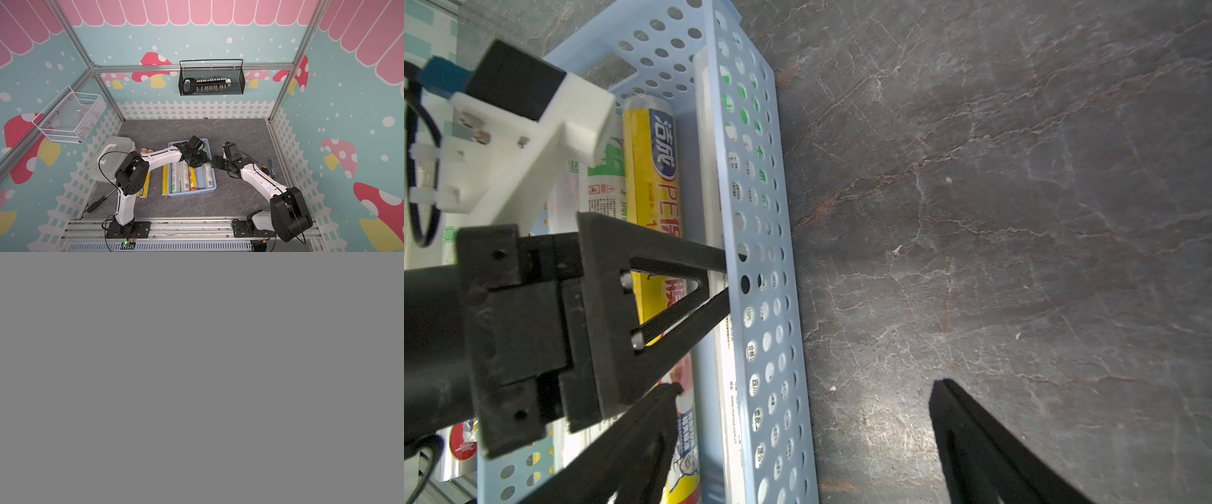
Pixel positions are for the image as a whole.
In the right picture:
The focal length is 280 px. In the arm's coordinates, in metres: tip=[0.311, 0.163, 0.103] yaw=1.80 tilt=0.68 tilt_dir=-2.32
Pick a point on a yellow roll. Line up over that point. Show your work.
Yellow roll: at (653, 175)
Spot straight below the gripper: (864, 342)
Error right in the picture ~ -0.156 m
Error up in the picture ~ 0.110 m
Picture right, in the arm's axes = (cos(yaw), sin(yaw)) = (cos(1.80), sin(1.80)) = (-0.227, 0.974)
Picture up, in the arm's axes = (-sin(yaw), cos(yaw)) = (-0.974, -0.227)
Move = error right * picture right + error up * picture up = -0.156 * (-0.227, 0.974) + 0.110 * (-0.974, -0.227) = (-0.072, -0.177) m
Goal = tip + move = (0.311, 0.163) + (-0.072, -0.177) = (0.239, -0.014) m
Distance to move = sqrt((-0.072)**2 + (-0.177)**2) = 0.191 m
Lined up to begin with (within 0.02 m)? 0.191 >= 0.02, so no
